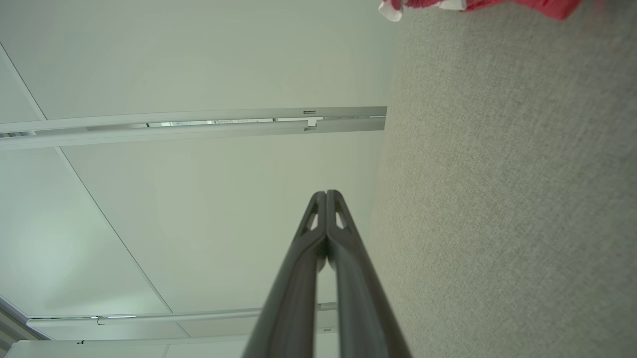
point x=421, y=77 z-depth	0.262 m
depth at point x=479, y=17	0.171 m
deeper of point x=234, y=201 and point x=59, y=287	point x=59, y=287
